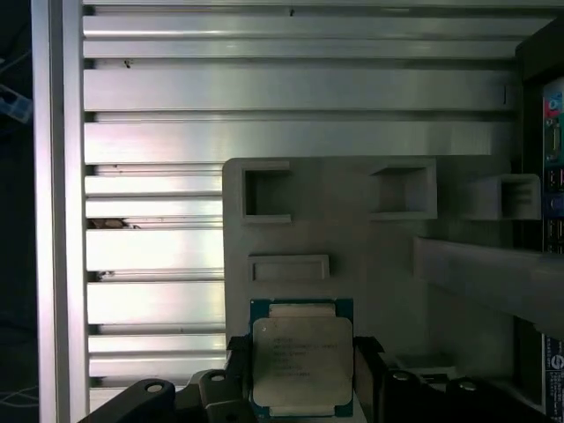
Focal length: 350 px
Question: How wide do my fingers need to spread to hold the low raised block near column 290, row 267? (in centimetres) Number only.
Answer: 1.8

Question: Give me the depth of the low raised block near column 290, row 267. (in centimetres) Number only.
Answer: 24.5

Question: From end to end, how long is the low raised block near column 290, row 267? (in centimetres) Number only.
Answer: 5.5

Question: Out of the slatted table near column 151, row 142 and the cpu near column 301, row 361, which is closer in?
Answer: cpu

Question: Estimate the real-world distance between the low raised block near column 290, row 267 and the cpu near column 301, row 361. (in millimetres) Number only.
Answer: 106

